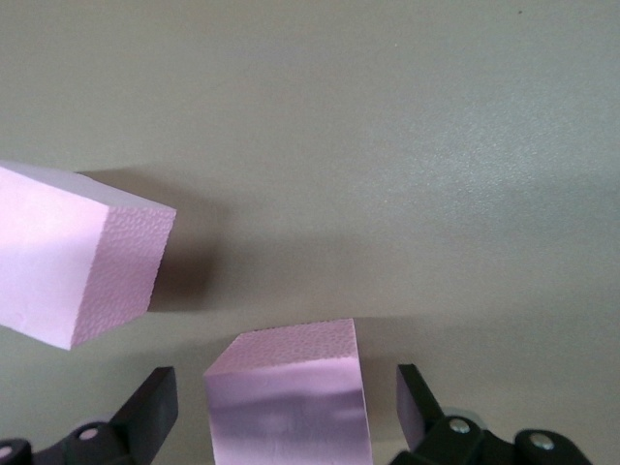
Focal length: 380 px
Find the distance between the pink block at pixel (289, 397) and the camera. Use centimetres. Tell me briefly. In camera coordinates, the pink block at pixel (289, 397) has a depth of 14.2 cm.
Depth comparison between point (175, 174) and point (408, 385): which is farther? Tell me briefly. Comparing point (408, 385) and point (175, 174), the more distant object is point (175, 174).
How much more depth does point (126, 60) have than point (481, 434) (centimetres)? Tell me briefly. Seen from the camera, point (126, 60) lies further off than point (481, 434) by about 9.8 cm.
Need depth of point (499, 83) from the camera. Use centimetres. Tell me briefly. Measured from the camera, point (499, 83) is 18.6 cm away.
